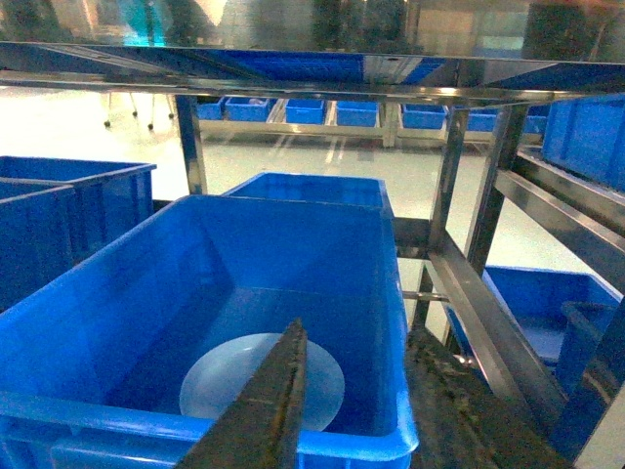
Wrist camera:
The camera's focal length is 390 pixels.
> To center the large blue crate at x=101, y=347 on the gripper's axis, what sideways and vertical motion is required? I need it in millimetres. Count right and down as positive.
[-250, 241]
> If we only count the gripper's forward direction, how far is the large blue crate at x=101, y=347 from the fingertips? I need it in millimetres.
232
